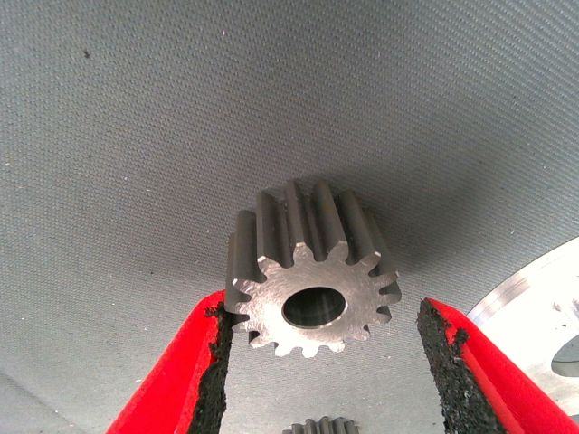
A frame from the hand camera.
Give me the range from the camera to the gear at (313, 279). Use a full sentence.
The gear at (313, 279) has a depth from the camera of 7.8 centimeters.
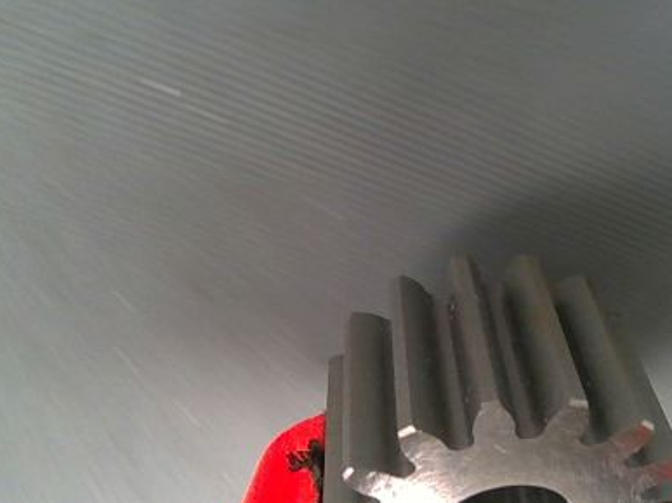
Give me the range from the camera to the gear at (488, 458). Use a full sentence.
The gear at (488, 458) has a depth from the camera of 6.8 centimeters.
